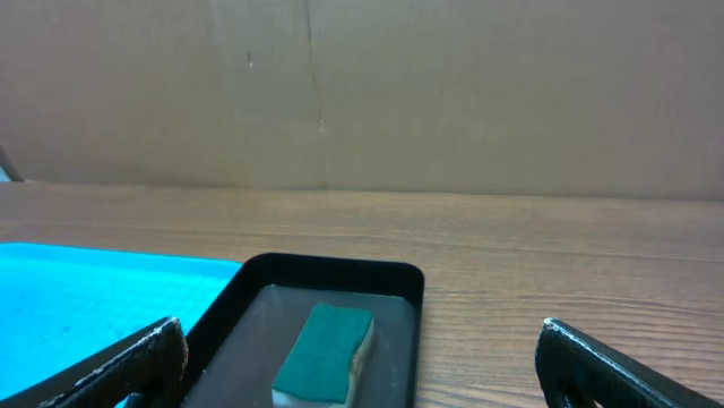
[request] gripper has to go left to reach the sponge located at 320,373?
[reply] Yep.
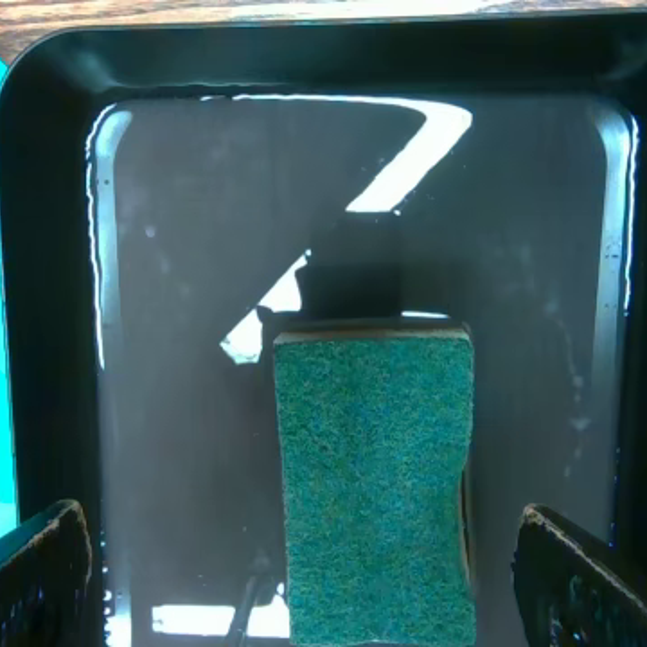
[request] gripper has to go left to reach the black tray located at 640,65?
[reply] Nope.
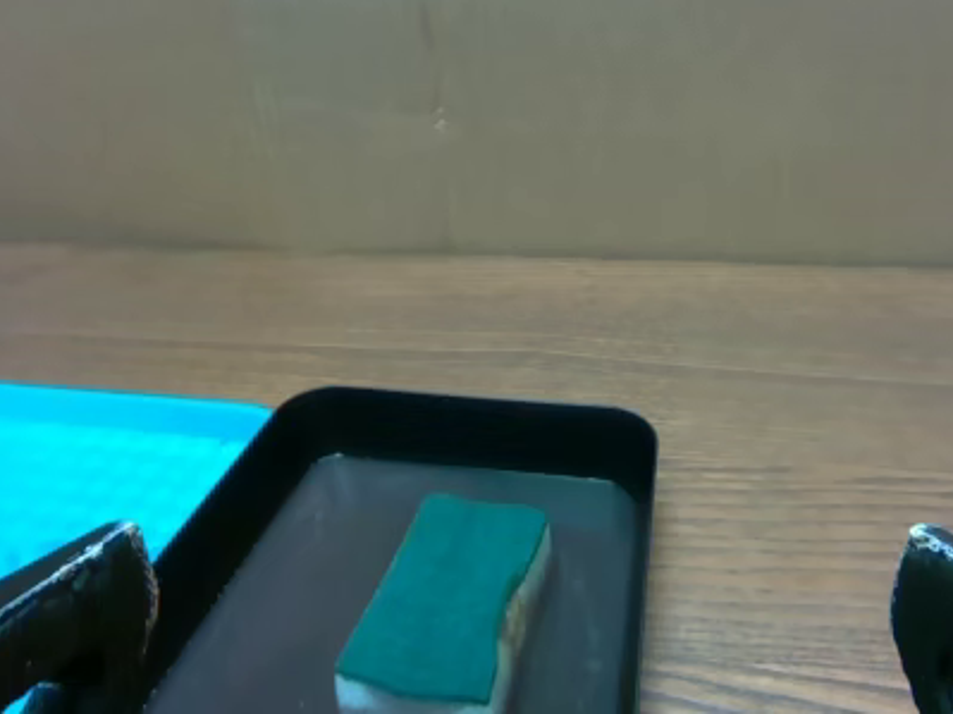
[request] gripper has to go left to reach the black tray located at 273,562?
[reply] Yep.
